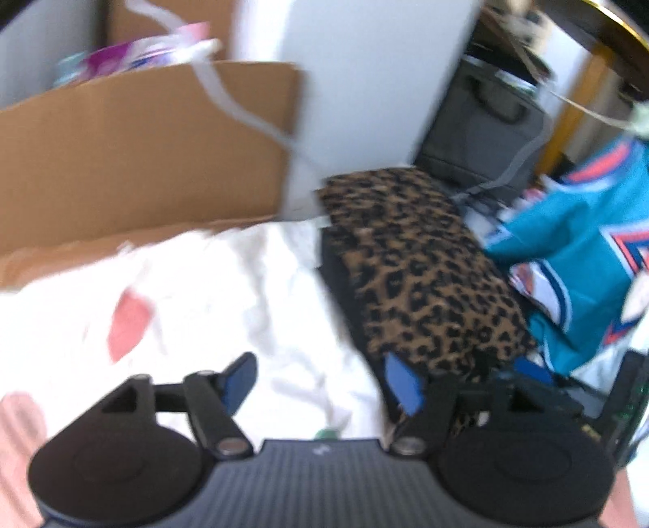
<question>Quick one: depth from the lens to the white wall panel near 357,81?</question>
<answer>29.1 cm</answer>
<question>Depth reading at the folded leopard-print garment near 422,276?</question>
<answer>27.7 cm</answer>
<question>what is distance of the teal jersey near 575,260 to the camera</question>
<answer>25.3 cm</answer>
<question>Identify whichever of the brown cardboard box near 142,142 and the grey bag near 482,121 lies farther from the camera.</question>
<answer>the grey bag</answer>
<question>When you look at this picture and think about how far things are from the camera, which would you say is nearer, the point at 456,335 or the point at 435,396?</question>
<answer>the point at 435,396</answer>
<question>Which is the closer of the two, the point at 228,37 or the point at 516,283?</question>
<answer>the point at 516,283</answer>
